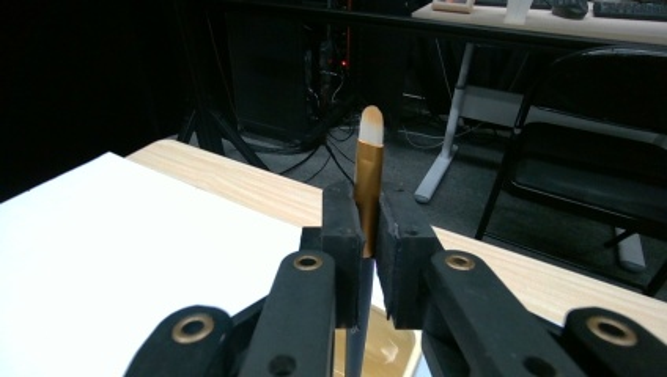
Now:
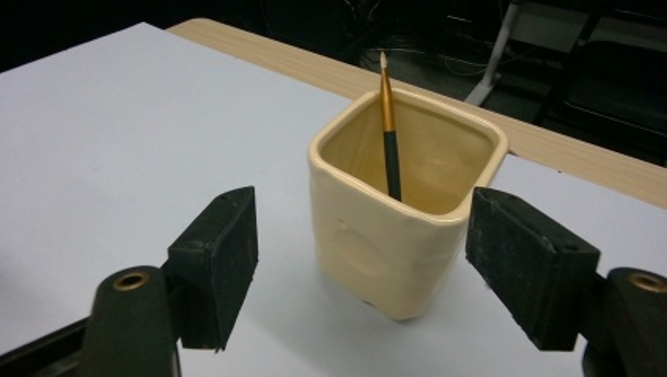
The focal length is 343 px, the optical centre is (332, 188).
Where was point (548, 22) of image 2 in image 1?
[490, 102]
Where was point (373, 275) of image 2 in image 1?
out of view
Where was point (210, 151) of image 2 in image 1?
[164, 303]
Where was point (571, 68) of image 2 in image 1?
[513, 151]
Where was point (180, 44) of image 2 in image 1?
[140, 177]
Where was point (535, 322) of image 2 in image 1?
on the gripper
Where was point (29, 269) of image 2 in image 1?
out of view
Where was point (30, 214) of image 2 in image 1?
out of view
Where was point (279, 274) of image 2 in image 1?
out of view
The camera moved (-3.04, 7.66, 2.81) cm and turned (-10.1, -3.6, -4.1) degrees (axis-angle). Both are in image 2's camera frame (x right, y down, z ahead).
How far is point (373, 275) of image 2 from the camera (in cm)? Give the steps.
Match in image 1: out of view, so can't triangulate
Depth ≈ 18.5 cm
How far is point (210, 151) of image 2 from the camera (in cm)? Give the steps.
Match in image 1: (164, 303)
Lens distortion: small
Without the rotation = (164, 303) rotated by (10.1, 3.6, 4.1) degrees = (191, 226)
Parallax in y = 226 - 151 = 75 px
Pixels from centre = 226 - 188 = 38 px
Depth = (focal length · move down - pixels from centre · move ahead) / parallax = (343 · 7.66 - 38 · 2.81) / 75 = (2627.38 - 106.78) / 75 = 2520.6 / 75 = 33.6 cm
